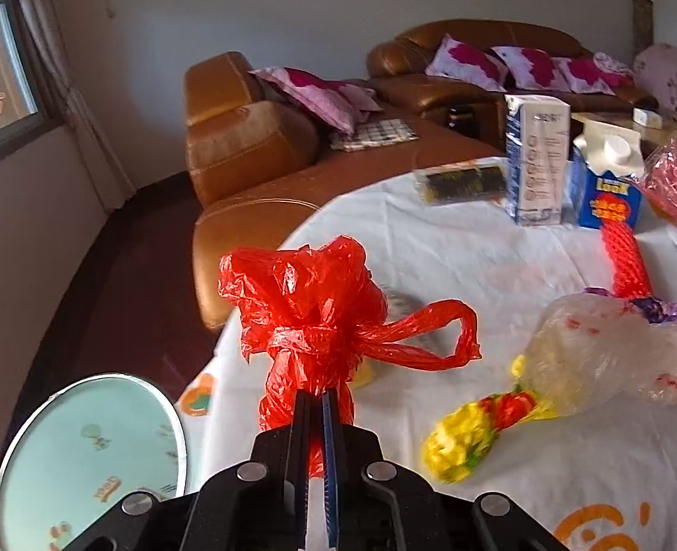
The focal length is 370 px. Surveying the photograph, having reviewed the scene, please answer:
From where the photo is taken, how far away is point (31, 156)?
51.94 inches

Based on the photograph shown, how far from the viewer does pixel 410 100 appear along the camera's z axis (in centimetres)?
178.1

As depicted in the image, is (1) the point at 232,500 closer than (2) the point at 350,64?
Yes

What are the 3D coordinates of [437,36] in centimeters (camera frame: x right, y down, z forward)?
(69.7, -164.8, 207.4)

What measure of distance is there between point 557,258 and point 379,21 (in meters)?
2.640

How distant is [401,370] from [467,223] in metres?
0.190

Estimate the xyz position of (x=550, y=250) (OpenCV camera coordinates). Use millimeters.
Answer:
(200, -28, 305)

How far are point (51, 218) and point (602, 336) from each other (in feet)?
6.848

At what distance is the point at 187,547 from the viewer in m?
0.047

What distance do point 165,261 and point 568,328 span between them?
72.83 inches

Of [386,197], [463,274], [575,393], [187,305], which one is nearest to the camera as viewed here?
[575,393]

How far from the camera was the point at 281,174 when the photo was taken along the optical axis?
1.156m

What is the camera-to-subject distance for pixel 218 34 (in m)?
1.978

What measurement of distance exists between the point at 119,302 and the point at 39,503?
58.50 inches

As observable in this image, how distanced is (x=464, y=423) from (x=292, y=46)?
2.626 meters

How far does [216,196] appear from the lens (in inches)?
43.91

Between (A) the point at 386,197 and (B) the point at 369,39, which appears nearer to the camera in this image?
(A) the point at 386,197

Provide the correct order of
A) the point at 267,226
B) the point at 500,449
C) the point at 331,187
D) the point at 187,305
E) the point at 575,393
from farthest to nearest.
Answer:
the point at 187,305 > the point at 331,187 > the point at 267,226 > the point at 500,449 > the point at 575,393

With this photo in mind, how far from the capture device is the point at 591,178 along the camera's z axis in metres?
0.300

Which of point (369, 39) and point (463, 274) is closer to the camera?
point (463, 274)

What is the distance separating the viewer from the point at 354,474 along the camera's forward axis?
78 mm

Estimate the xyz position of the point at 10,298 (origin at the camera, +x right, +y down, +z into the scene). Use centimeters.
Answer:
(-131.2, 5.2, 103.7)

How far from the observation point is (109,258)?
1896 mm
